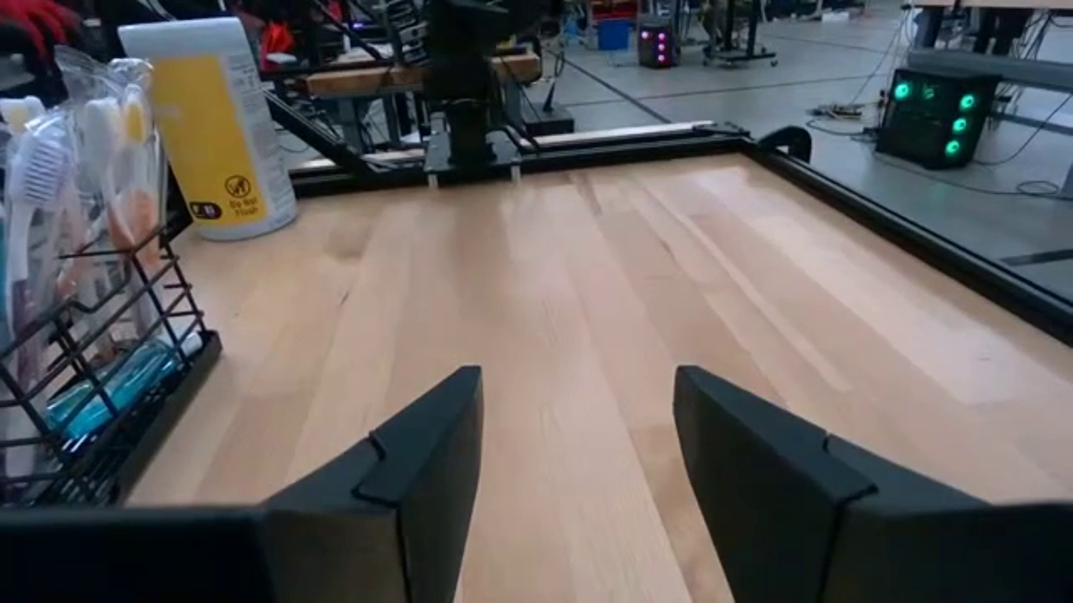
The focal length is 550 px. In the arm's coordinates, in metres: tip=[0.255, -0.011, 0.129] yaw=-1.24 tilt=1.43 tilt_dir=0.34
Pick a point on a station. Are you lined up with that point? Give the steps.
Station: at (84, 335)
Spot straight below the gripper: below the image
Gap right in the image ≈ -0.264 m
Gap up in the image ≈ 0.164 m
Image right, in the arm's axes = (cos(yaw), sin(yaw)) = (cos(-1.24), sin(-1.24)) = (0.325, -0.946)
Image up, in the arm's axes = (-sin(yaw), cos(yaw)) = (0.946, 0.325)
Move = gap right * image right + gap up * image up = -0.264 * (0.325, -0.946) + 0.164 * (0.946, 0.325) = (0.069, 0.303) m
Target = tip + move = (0.255, -0.011) + (0.069, 0.303) = (0.324, 0.292) m
Length of the move = sqrt(0.069^2 + 0.303^2) = 0.311 m
Lined up (within 0.02 m)? 0.311 >= 0.02, so no
